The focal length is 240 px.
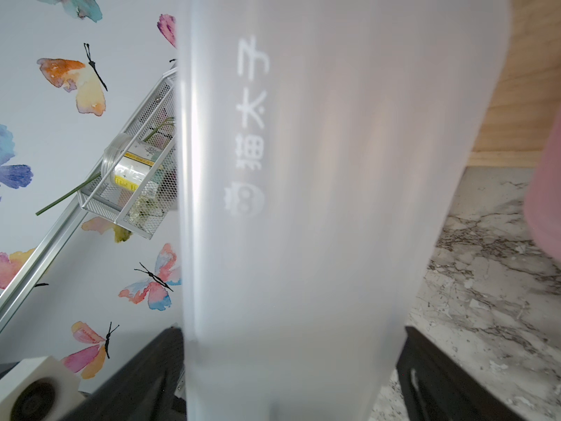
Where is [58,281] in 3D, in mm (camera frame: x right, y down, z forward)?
(-443, 132, 472)

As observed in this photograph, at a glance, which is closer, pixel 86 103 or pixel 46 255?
pixel 46 255

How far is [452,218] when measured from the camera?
1.137ft

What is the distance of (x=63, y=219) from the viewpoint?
1.395ft

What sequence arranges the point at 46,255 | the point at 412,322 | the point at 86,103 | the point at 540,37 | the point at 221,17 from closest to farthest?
the point at 221,17, the point at 540,37, the point at 412,322, the point at 46,255, the point at 86,103

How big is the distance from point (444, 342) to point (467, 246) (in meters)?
0.121

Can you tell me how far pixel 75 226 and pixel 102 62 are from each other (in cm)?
31.1

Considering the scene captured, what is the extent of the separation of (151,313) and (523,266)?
68.9 cm

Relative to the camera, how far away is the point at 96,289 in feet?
1.683

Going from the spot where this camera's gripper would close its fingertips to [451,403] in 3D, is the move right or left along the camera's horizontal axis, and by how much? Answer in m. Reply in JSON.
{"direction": "right", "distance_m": 0.045}

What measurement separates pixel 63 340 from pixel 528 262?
0.784 metres

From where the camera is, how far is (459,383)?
68 millimetres

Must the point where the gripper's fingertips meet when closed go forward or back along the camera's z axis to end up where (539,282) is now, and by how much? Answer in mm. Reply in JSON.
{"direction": "forward", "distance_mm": 158}

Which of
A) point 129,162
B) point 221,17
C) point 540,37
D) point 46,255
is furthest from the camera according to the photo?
point 46,255

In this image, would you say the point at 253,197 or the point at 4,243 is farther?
the point at 4,243

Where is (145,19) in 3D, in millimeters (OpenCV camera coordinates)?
(-289, -381, 502)

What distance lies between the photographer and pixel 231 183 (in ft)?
0.203

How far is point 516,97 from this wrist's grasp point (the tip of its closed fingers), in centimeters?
19.9

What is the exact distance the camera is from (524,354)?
23.6 cm

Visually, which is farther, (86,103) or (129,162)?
(86,103)

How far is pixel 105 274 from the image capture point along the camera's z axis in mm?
519

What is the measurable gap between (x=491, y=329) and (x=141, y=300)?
0.645 metres

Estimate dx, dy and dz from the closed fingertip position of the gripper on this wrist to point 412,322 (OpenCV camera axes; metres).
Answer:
(0.173, 0.091, 0.223)

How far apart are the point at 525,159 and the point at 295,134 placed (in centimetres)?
16.0

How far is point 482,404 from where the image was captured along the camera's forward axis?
0.204ft

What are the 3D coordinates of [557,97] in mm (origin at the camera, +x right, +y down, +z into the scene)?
(161, -61, 135)

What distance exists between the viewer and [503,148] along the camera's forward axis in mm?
143
